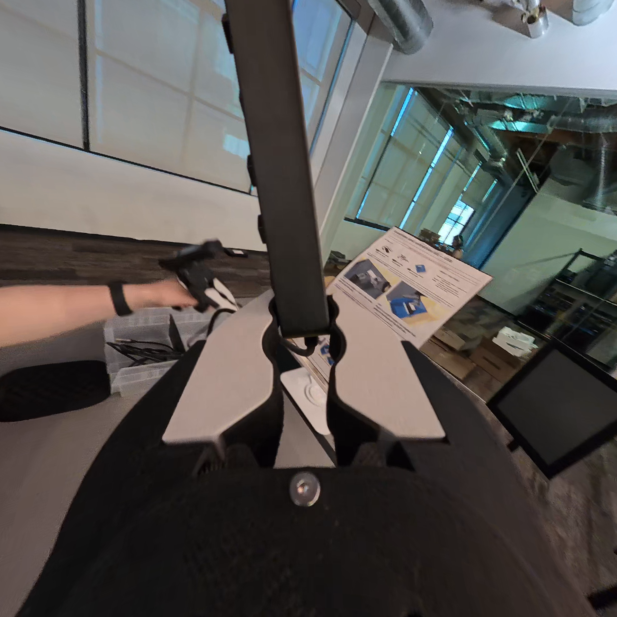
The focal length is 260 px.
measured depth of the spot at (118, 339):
682 mm
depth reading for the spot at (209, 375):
80 mm
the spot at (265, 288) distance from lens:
2911 mm
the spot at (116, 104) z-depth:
2143 mm
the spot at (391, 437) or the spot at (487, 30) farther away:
the spot at (487, 30)
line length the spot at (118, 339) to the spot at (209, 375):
767 mm
